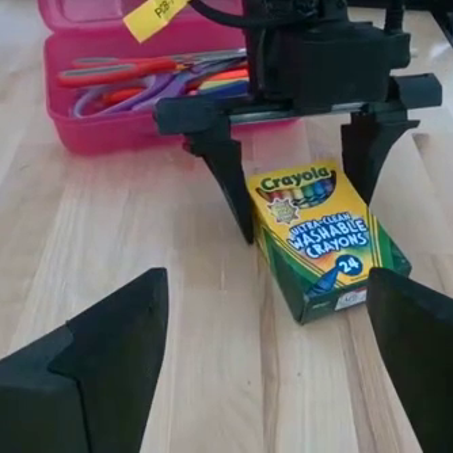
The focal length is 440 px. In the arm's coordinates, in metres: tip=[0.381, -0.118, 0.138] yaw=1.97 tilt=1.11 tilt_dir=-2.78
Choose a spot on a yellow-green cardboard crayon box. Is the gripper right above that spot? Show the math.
Yellow-green cardboard crayon box: at (320, 239)
Where the gripper would land: below the image
Error right in the image ≈ 0.052 m
Error up in the image ≈ 0.114 m
Image right, in the arm's axes = (cos(yaw), sin(yaw)) = (cos(1.97), sin(1.97)) = (-0.389, 0.921)
Image up, in the arm's axes = (-sin(yaw), cos(yaw)) = (-0.921, -0.389)
Move = error right · image right + error up · image up = 0.052 · (-0.389, 0.921) + 0.114 · (-0.921, -0.389) = (-0.125, 0.004) m
Target = tip + move = (0.381, -0.118) + (-0.125, 0.004) = (0.256, -0.114) m
Distance to move = √((-0.125)² + 0.004²) = 0.125 m
Lined up (within 0.02 m)? 0.125 ≥ 0.02, so no
